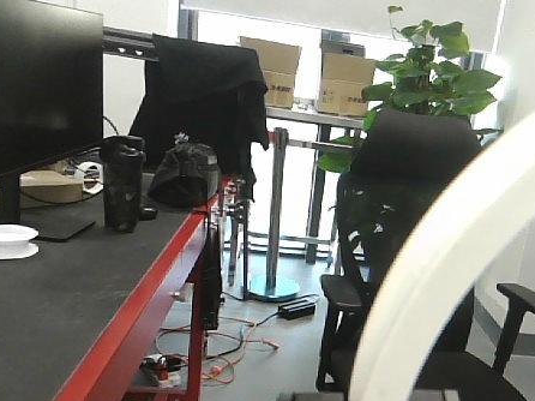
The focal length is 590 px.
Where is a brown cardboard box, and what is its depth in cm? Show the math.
Position in the image: (348, 75)
Opposite edges: (341, 114), (349, 55)
Span in pixels = √((349 - 341)² + (114 - 55)²) = 60 px
True span ≈ 28.6 cm
Depth = focal length · true span / span in pixels = 590 · 28.6 / 60 = 281.2 cm
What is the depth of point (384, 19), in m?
3.131
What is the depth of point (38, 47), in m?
1.186
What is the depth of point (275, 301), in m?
3.004
